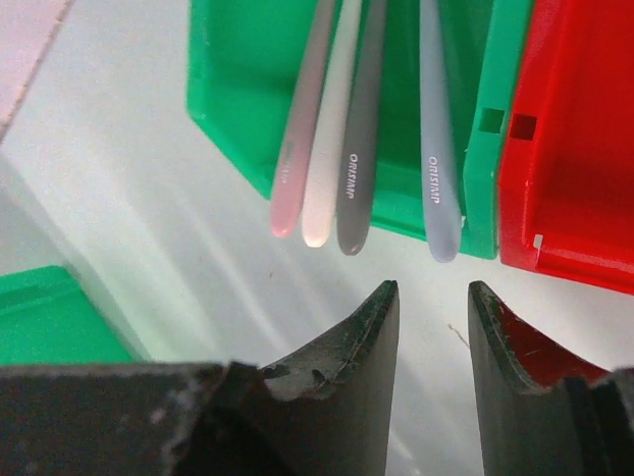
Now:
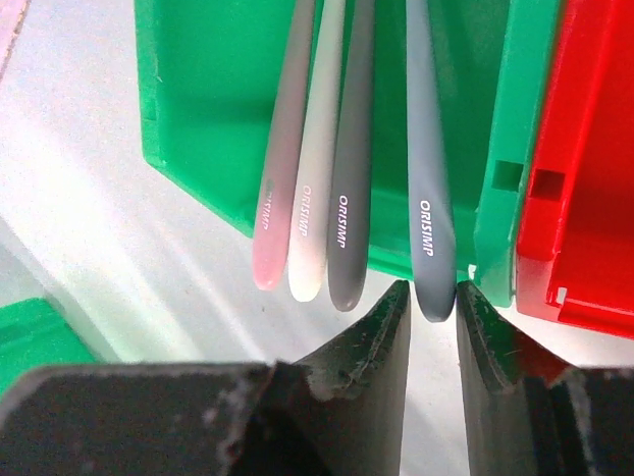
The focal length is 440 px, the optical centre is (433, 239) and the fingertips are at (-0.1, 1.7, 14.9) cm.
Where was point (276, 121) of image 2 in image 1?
[299, 88]
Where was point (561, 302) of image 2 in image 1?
[537, 247]
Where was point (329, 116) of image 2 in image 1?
[345, 83]
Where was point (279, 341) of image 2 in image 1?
[285, 306]
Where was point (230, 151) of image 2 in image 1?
[256, 116]
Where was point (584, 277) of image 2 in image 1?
[558, 228]
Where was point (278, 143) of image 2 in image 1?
[300, 106]
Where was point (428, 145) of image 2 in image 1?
[437, 106]
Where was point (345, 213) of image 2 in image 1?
[354, 169]
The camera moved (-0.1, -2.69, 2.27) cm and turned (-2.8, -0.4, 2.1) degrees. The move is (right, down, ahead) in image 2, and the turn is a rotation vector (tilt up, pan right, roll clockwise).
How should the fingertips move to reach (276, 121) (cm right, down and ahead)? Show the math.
In image 1: (299, 88)
Lens distortion: small
Corrected for the turn = (299, 88) rotated by (2.8, 0.4, -2.1) degrees = (294, 69)
Disparity in y = 69 - 121 = -52 px
Pixels from centre = 69 - 239 = -170 px
Depth = (focal length * move down - pixels from centre * move ahead) / disparity = (440 * (-2.69) - (-170) * 2.27) / (-52) = (-1183.6 - (-385.9)) / (-52) = -797.7 / (-52) = 15.3 cm
Right of the camera = (x - centre x) * depth / focal length = (276 - 433) * 15.3 / 440 = -5.5 cm
Down from the camera = (y - centre y) * depth / focal length = (121 - 239) * 15.3 / 440 = -4.1 cm
Offset = (right, down, depth) - fingertips = (-5.5, -4.1, 15.3) - (-0.1, 1.7, 14.9) = (-5.4, -5.8, 0.4) cm
Would the fingertips close on that exact spot? no
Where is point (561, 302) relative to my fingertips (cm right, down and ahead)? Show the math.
In image 1: (537, 247)
Lens distortion: small
Corrected for the turn = (537, 247) rotated by (2.8, 0.4, -2.1) degrees = (540, 222)
Disparity in y = 222 - 302 = -80 px
Pixels from centre = 222 - 239 = -17 px
Depth = (focal length * move down - pixels from centre * move ahead) / disparity = (440 * (-2.69) - (-17) * 2.27) / (-80) = (-1183.6 - (-38.59)) / (-80) = -1145.01 / (-80) = 14.3 cm
Right of the camera = (x - centre x) * depth / focal length = (561 - 433) * 14.3 / 440 = 4.2 cm
Down from the camera = (y - centre y) * depth / focal length = (302 - 239) * 14.3 / 440 = 2.0 cm
Offset = (right, down, depth) - fingertips = (4.2, 2.0, 14.3) - (-0.1, 1.7, 14.9) = (4.3, 0.3, -0.6) cm
Would the fingertips close on that exact spot? maybe
